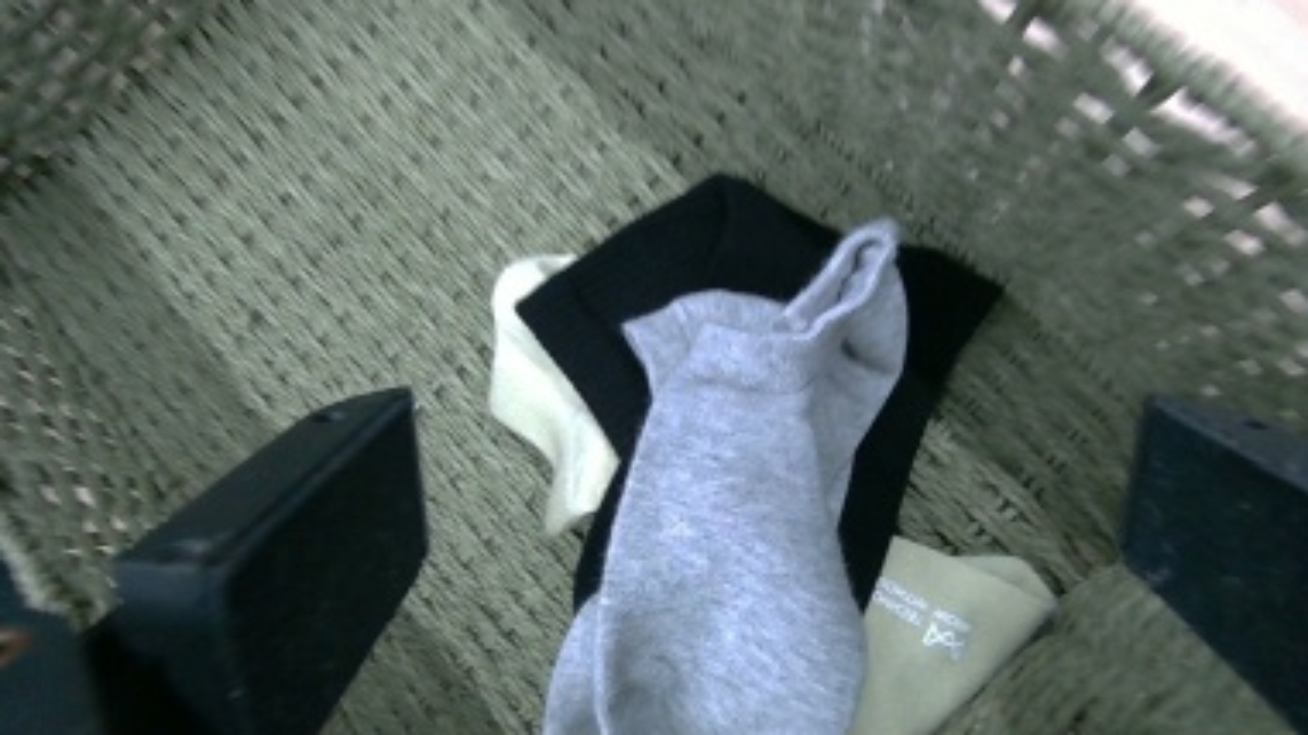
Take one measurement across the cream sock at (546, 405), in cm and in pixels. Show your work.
Real span ~ 8.7 cm
Edge pixels: (517, 262), (572, 528)
Apparent span = sqrt((572 - 517)**2 + (528 - 262)**2) = 272 px
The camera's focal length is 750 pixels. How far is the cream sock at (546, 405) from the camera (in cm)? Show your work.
Distance from the camera = focal length * real span / apparent span = 750 * 8.7 / 272 = 24.0 cm
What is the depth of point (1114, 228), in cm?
16.6
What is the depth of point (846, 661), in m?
0.18
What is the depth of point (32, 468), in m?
0.22
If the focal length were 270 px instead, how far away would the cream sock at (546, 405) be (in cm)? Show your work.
Distance from the camera = focal length * real span / apparent span = 270 * 8.7 / 272 = 8.6 cm
